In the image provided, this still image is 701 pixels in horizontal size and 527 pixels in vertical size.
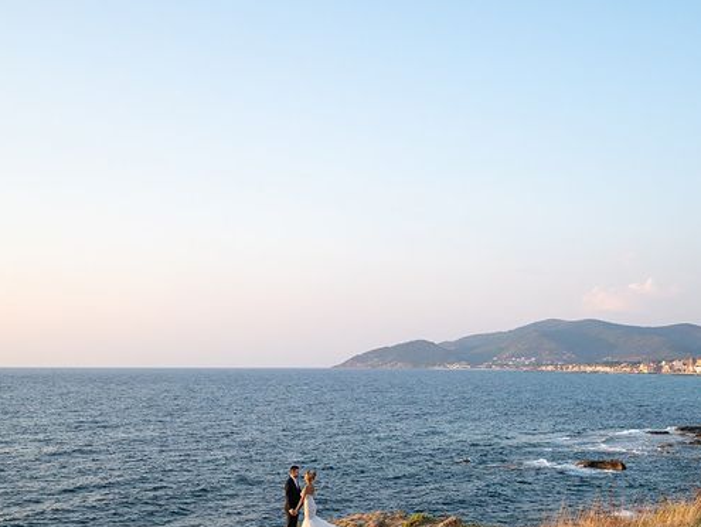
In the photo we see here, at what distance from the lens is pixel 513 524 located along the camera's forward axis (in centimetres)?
3461

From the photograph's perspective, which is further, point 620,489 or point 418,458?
point 418,458

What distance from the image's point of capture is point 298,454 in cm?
6294

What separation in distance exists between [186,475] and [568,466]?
3032cm

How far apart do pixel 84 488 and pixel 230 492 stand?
10.4 metres

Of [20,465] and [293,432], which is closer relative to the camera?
[20,465]

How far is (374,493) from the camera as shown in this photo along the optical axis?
44184 mm

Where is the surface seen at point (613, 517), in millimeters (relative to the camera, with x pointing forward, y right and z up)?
(21531, 8619, -8323)

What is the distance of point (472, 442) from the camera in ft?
232

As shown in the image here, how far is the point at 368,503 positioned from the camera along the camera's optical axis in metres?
41.2

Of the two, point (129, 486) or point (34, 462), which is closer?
point (129, 486)

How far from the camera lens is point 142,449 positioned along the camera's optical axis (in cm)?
6485

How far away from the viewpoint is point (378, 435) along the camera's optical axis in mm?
76315

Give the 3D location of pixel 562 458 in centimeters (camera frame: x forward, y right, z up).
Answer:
(5885, 1895, -1738)

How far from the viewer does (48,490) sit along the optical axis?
46.1 m

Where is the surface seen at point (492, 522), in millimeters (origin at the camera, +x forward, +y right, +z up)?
(35687, 7631, -13911)

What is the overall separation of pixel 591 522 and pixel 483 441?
177ft

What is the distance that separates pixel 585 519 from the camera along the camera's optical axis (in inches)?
869

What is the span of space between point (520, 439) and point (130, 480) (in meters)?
42.3

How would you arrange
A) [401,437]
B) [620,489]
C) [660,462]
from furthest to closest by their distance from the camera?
[401,437] > [660,462] > [620,489]

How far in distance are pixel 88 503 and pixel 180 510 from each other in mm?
6501

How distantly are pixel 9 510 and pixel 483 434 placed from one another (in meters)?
52.6

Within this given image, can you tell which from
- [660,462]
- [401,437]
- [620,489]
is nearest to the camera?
[620,489]
